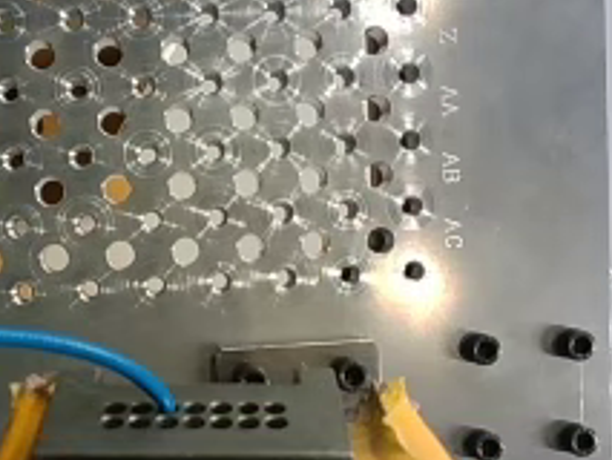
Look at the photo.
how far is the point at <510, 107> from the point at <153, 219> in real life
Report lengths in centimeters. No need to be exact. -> Around 11 centimeters, point to point.
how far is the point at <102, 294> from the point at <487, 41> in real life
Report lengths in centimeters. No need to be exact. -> Around 14 centimeters, point to point.
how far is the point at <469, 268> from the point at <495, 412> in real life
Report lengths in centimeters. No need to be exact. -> Around 5 centimeters, point to point.
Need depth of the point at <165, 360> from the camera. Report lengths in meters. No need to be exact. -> It's about 0.26 meters away.
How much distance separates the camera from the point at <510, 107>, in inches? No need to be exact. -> The depth is 11 inches.
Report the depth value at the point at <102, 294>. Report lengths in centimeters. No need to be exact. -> Around 26 centimeters.
